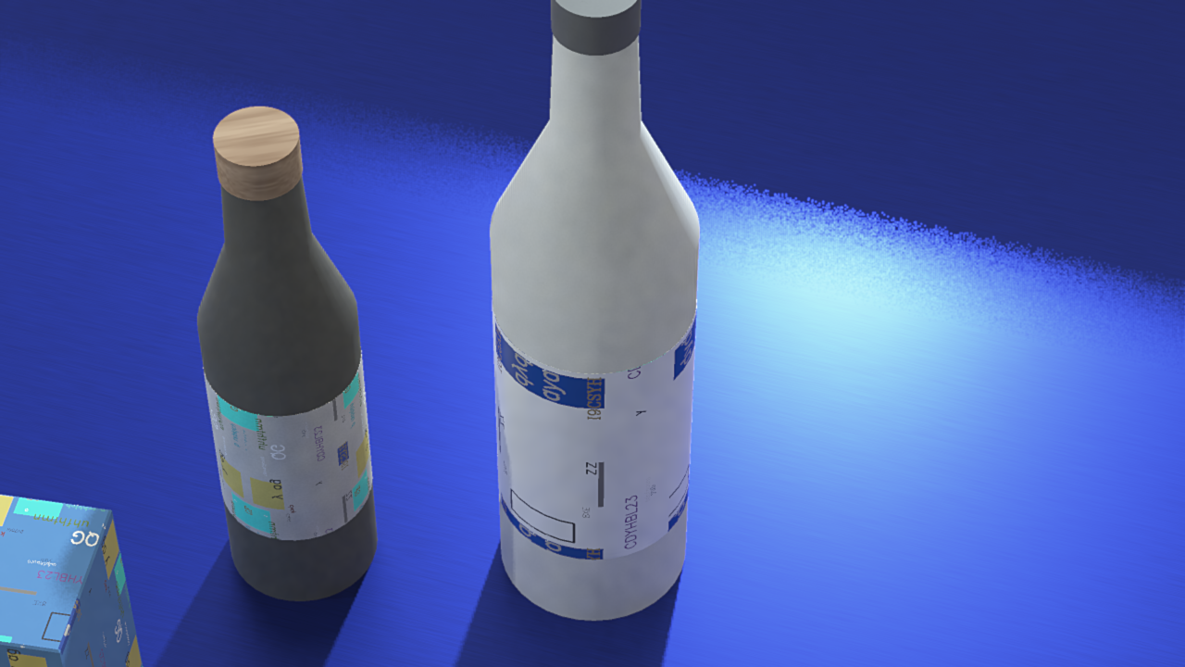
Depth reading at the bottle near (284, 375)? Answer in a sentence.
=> From the look of it, the bottle near (284, 375) is 104 cm from the camera.
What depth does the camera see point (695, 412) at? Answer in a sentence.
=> The scene depth at point (695, 412) is 121 cm.
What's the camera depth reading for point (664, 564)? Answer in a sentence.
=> The distance from the camera to point (664, 564) is 113 cm.
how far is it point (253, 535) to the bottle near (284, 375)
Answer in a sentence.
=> The real-world distance between point (253, 535) and the bottle near (284, 375) is approximately 10 cm.
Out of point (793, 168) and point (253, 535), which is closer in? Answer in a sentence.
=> Between point (793, 168) and point (253, 535), the lens is nearest to point (253, 535).
